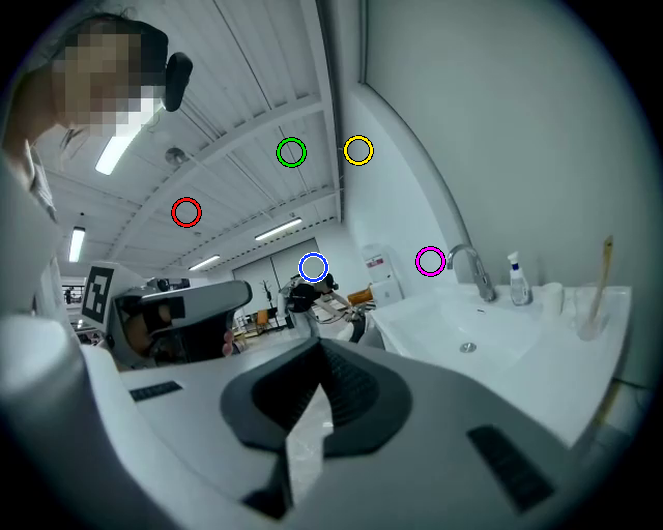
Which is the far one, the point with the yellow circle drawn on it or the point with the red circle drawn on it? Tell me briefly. The point with the red circle drawn on it is the farther one.
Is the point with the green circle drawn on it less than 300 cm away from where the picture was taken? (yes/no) Yes
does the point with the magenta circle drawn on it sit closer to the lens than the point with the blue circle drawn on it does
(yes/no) Yes
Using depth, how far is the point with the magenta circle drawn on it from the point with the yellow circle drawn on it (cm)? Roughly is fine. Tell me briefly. Estimated: 140 cm.
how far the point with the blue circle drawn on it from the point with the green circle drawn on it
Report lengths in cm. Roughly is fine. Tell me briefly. I get 318 cm.
